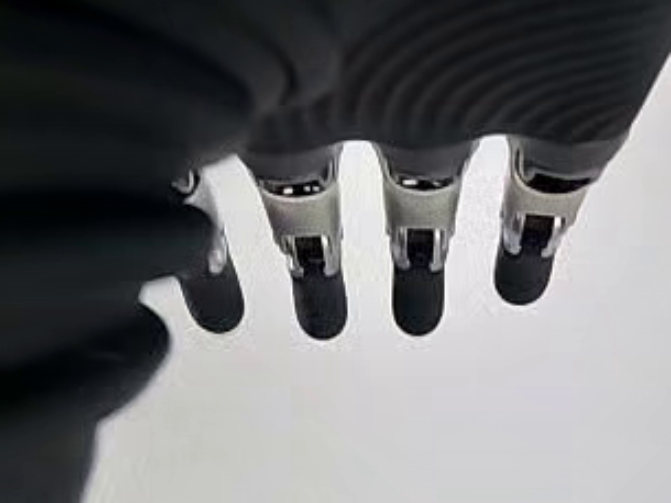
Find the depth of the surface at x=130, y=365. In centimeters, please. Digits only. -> 6.7
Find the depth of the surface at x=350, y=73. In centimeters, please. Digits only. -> 7.9
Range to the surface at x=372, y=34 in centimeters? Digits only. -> 7.4
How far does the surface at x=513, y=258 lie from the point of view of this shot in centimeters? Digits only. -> 16.9
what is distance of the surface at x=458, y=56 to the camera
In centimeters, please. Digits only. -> 7.9
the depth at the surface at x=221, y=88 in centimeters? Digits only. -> 6.6
